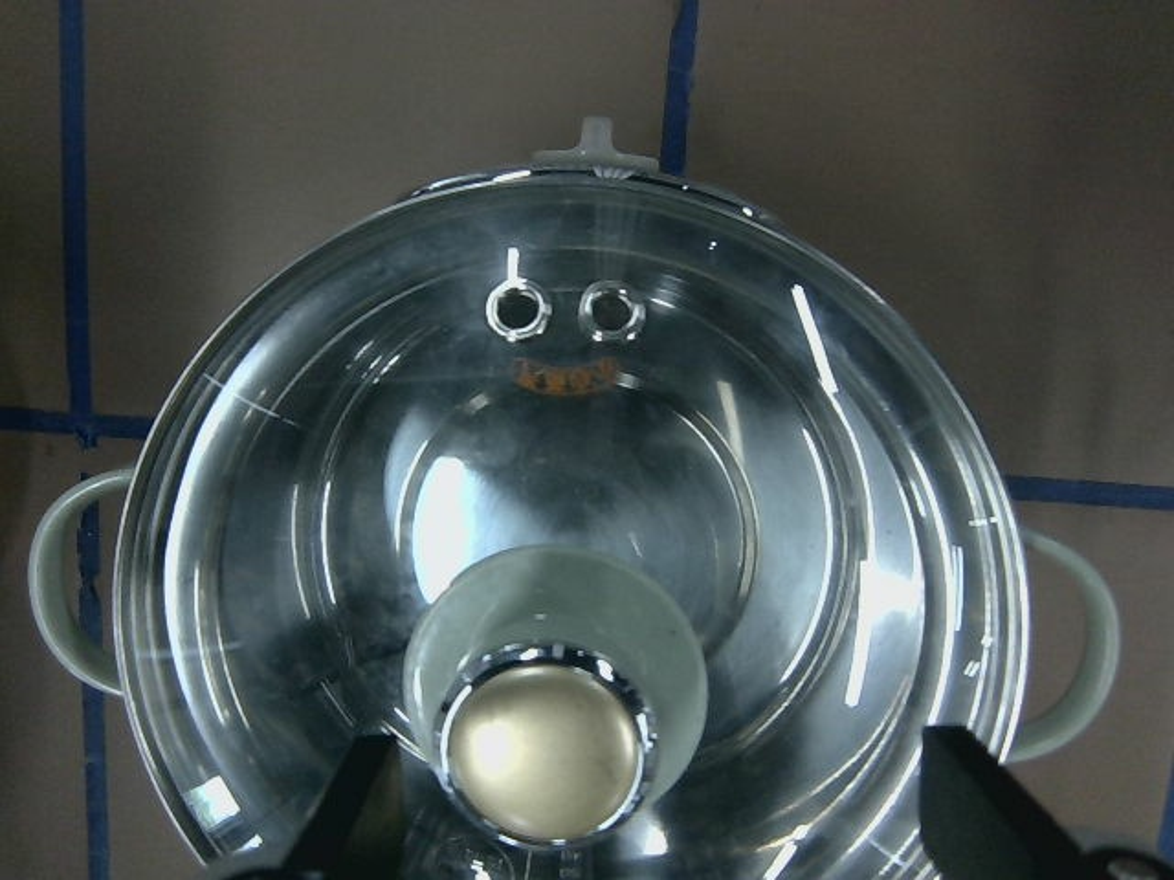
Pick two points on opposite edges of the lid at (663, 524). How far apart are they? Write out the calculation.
Real span ≈ 23.5 cm
Opposite edges: (126, 519), (1013, 528)
Apparent span = √((1013 − 126)² + (528 − 519)²) = 887 px
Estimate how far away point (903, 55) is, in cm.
32.7
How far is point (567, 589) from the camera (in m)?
0.184
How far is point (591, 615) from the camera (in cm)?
18.0
